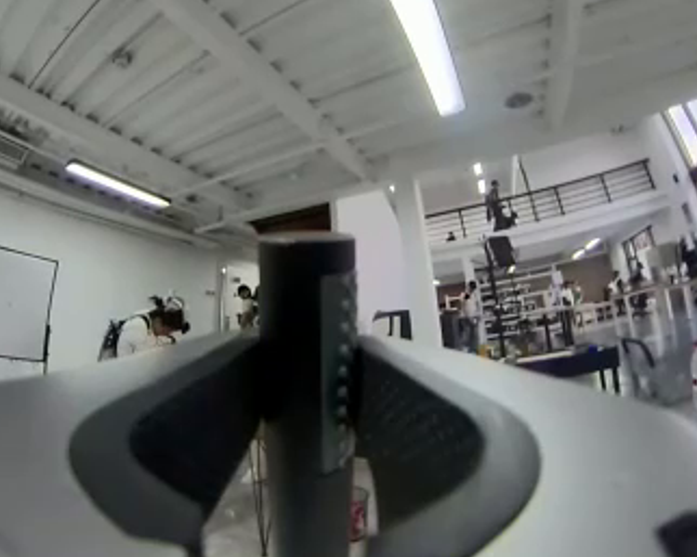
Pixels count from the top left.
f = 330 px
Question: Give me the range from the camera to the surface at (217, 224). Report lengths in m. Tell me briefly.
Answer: The depth of the surface at (217, 224) is 4.05 m.

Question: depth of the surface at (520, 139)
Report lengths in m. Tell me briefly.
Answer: The surface at (520, 139) is at a depth of 2.75 m.

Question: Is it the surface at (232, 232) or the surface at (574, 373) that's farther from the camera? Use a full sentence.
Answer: Out of the surface at (232, 232) and the surface at (574, 373), the one further from the camera is the surface at (232, 232).

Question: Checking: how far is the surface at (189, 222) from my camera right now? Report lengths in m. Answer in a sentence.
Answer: The distance from the camera to the surface at (189, 222) comes out to 4.36 m.

